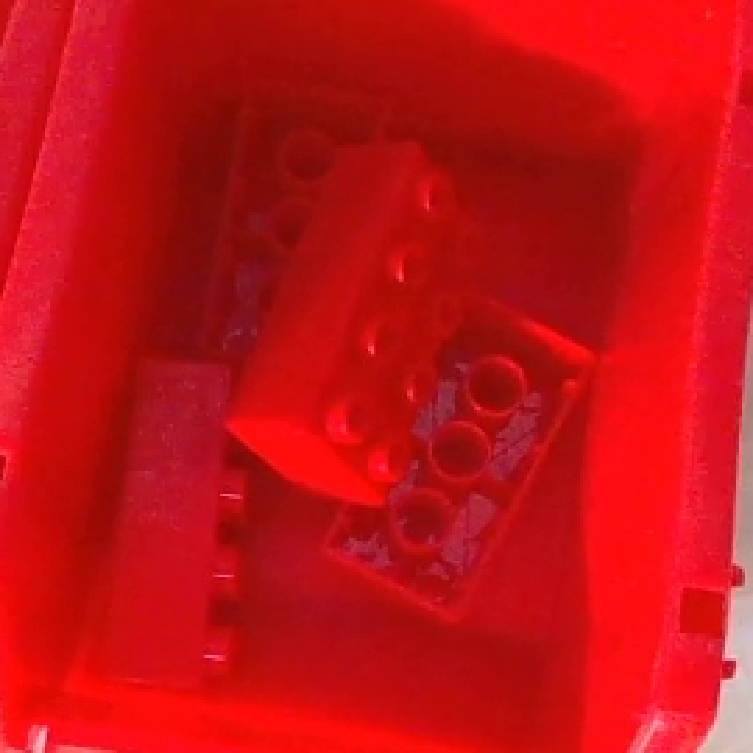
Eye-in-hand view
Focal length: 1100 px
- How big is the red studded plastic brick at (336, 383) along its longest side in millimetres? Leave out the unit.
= 69
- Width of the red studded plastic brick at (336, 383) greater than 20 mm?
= yep
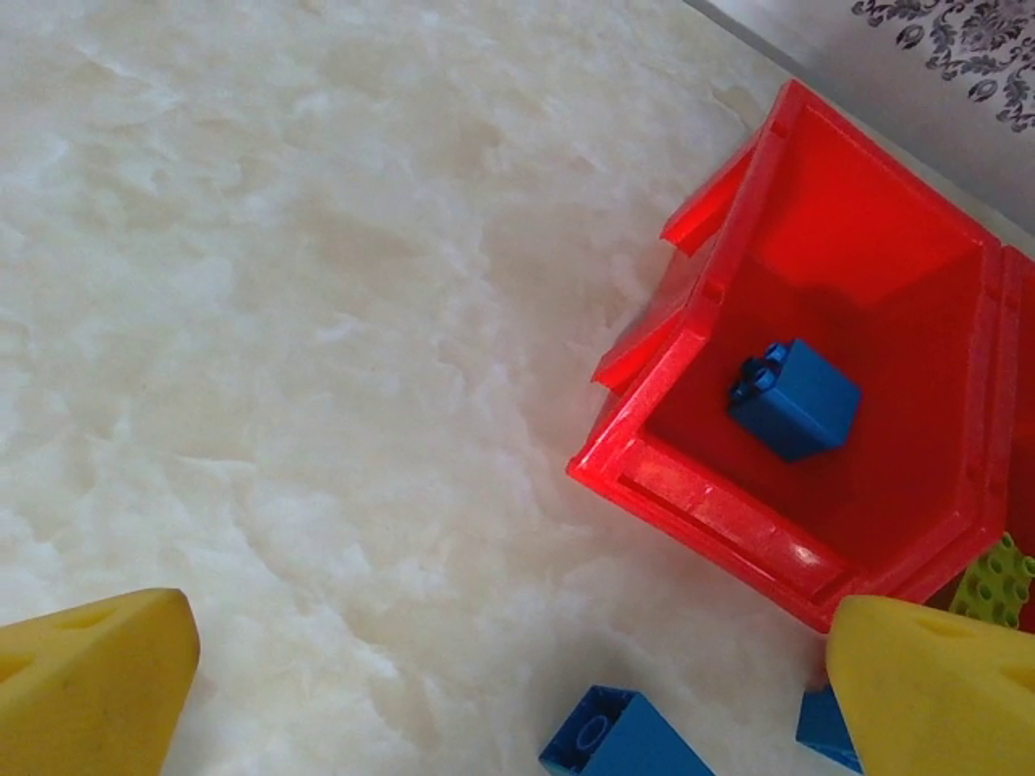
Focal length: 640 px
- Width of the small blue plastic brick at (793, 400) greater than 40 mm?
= yep
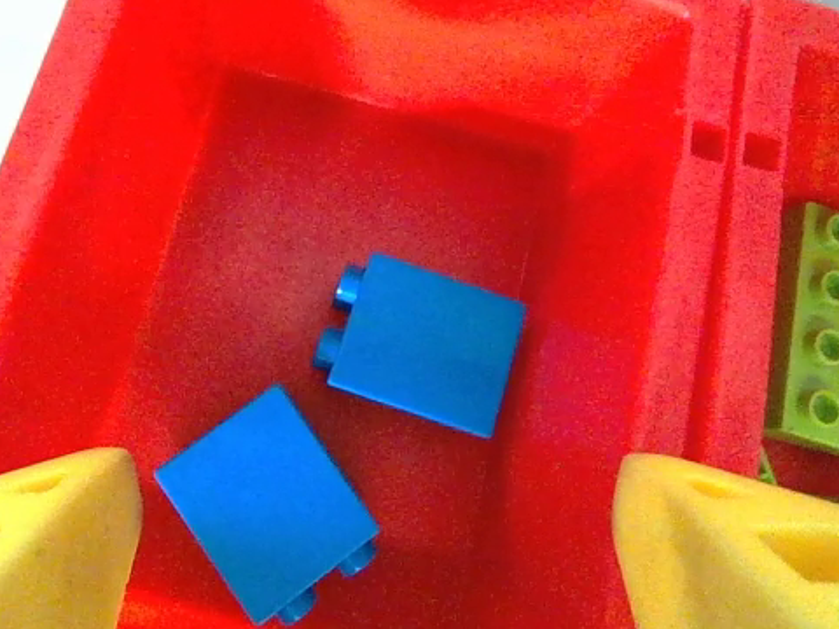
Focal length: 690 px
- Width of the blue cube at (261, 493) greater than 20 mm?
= yep
